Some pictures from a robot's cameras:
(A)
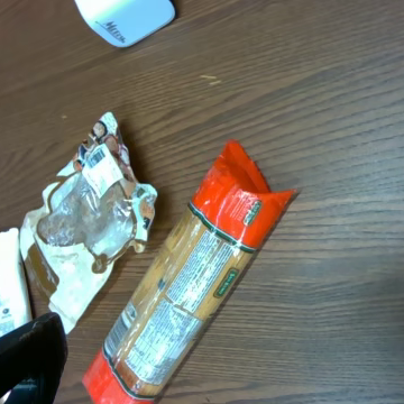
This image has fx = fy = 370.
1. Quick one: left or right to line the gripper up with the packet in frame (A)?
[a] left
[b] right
a
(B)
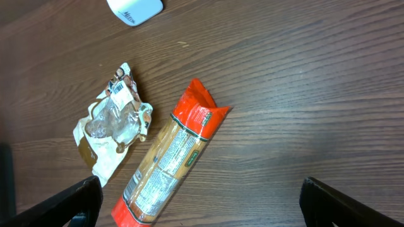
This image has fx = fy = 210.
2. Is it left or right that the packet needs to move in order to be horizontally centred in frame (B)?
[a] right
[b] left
a
